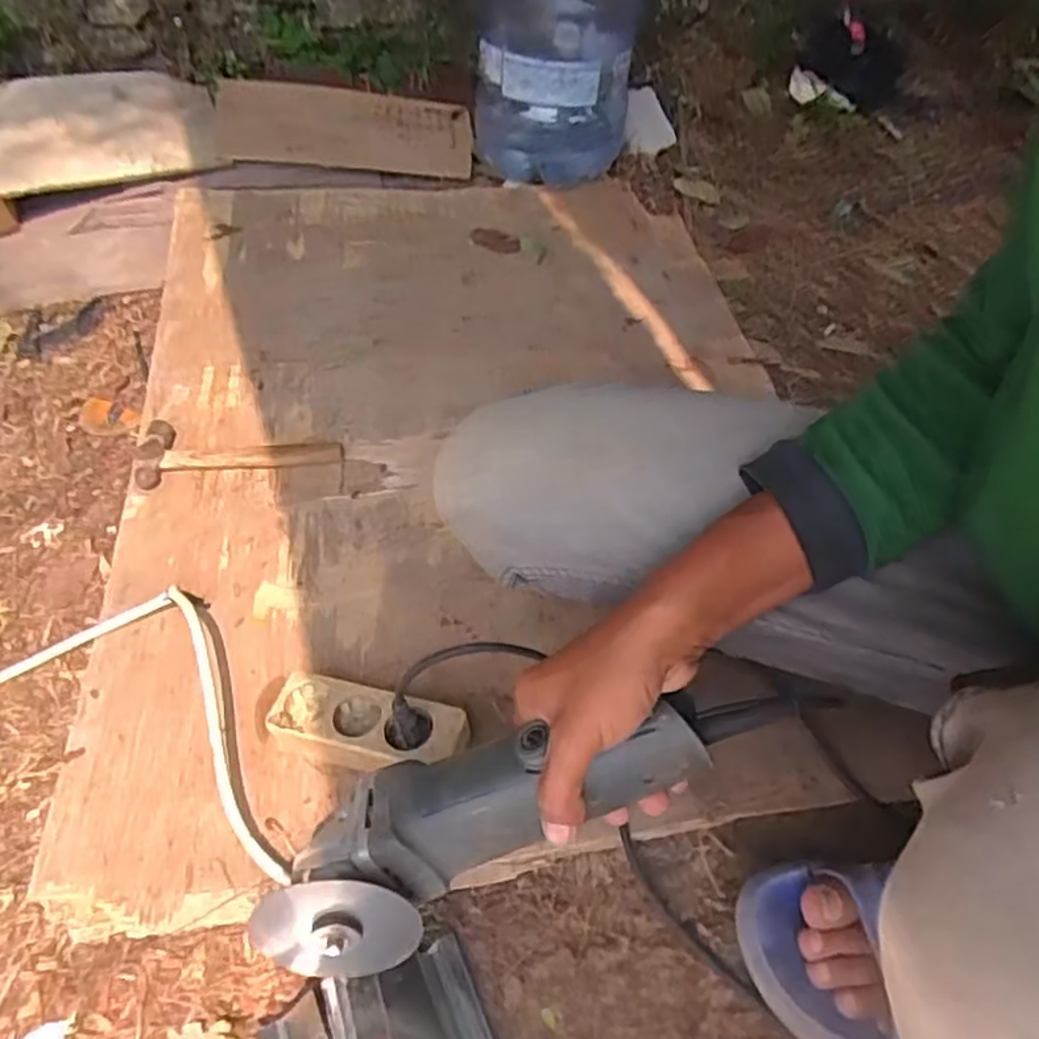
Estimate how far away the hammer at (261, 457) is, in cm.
87.3
